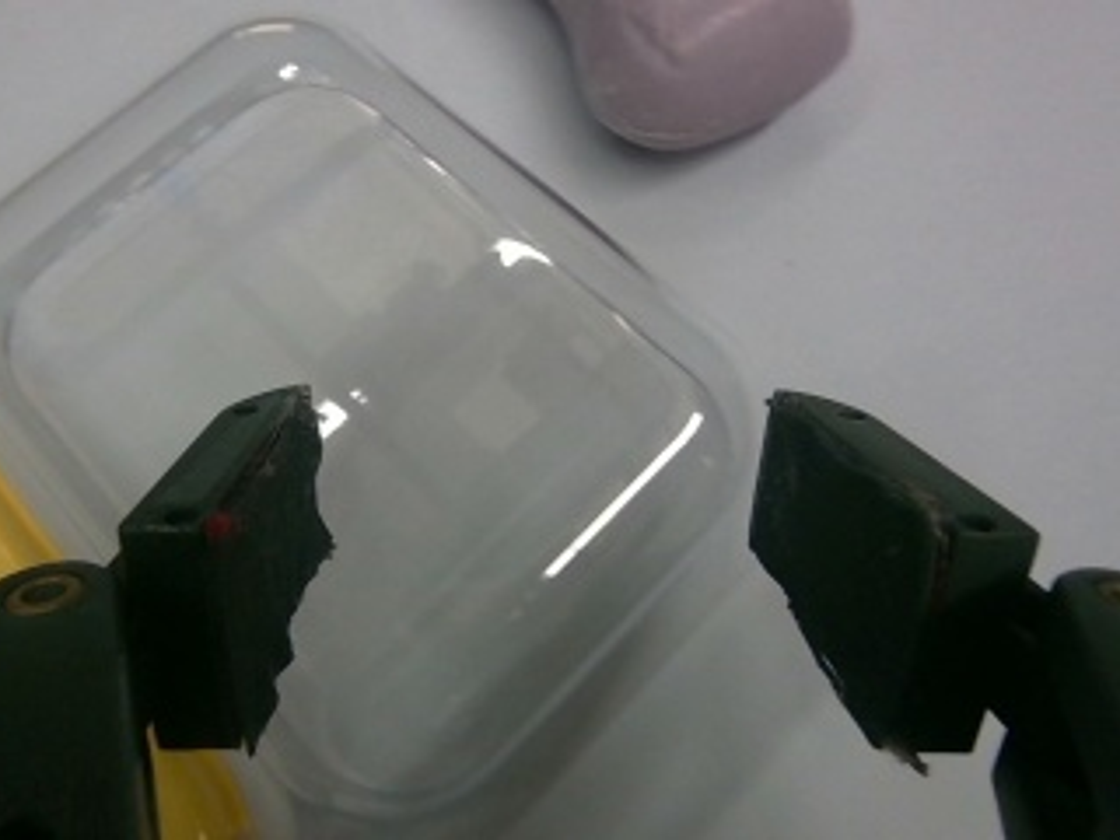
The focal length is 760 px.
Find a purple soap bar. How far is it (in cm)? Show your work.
Location: (694, 64)
Edge pixels: (582, 75), (824, 75)
Span in pixels = 824 - 582 = 242 px
True span ≈ 4.5 cm
Distance from the camera = focal length · true span / span in pixels = 760 · 4.5 / 242 = 14.1 cm
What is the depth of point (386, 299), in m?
0.151
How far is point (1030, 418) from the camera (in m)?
0.135
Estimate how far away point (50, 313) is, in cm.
15.6
